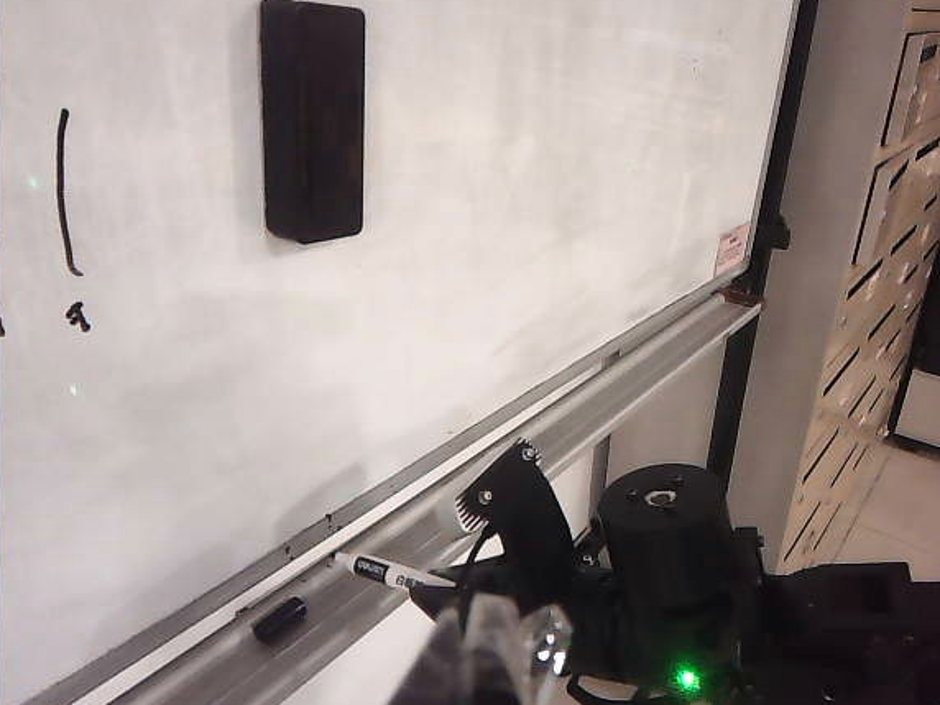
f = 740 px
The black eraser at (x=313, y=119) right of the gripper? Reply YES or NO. NO
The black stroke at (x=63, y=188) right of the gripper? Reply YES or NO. NO
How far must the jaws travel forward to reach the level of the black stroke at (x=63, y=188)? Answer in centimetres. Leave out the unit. 25.3
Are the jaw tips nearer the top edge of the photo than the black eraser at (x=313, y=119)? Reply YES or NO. NO
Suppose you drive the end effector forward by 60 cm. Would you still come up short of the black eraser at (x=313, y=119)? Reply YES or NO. NO
